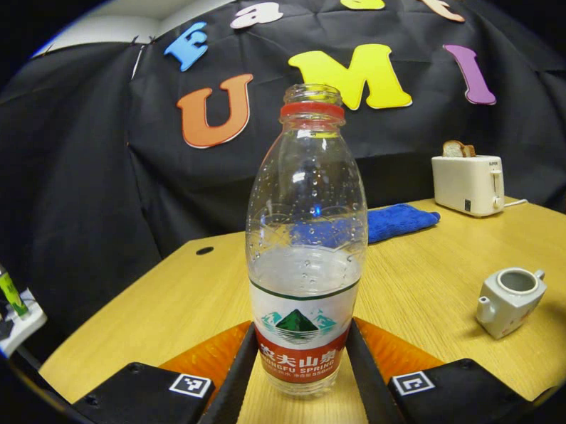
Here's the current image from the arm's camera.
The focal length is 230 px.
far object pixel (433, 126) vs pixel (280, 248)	Pixel (433, 126).
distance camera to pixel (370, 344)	3.6 inches.
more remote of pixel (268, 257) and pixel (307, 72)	Pixel (307, 72).
